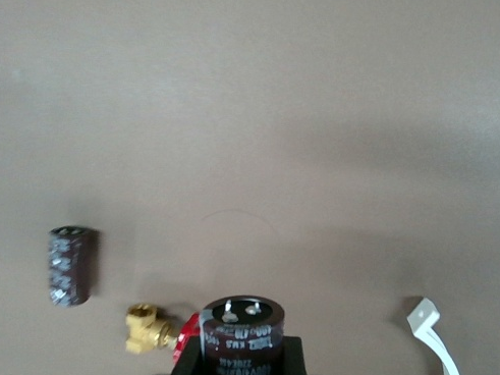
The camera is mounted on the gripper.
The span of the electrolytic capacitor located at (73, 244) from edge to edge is 0.04m.
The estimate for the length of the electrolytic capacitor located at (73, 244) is 0.07m.
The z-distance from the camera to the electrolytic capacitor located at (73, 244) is 0.31m.
